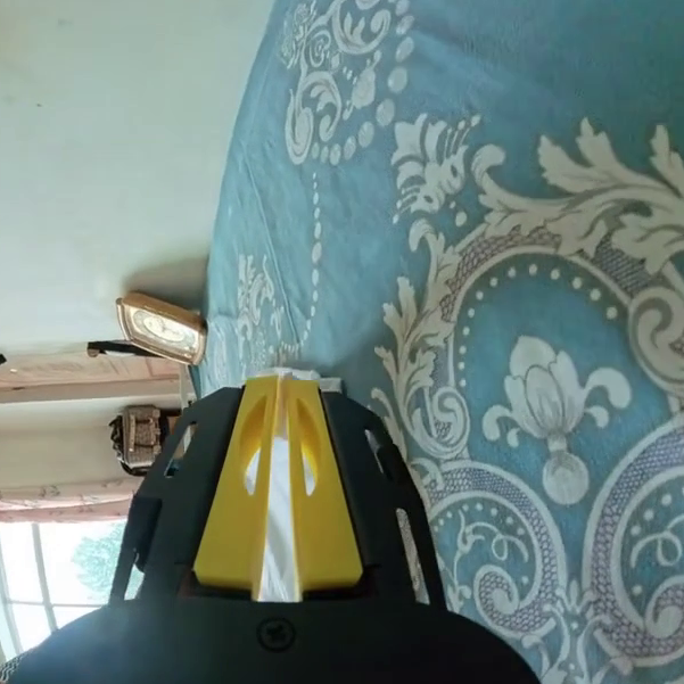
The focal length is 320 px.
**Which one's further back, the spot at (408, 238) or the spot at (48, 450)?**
the spot at (48, 450)

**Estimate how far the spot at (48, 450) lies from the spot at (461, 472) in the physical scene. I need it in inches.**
171.7 in

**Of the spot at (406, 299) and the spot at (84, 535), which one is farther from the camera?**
the spot at (84, 535)

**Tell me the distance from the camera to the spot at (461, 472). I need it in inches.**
6.4 in

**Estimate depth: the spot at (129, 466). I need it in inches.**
93.6 in

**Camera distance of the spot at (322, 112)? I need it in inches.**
11.8 in

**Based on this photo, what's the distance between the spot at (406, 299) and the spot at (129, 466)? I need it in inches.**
125.8 in

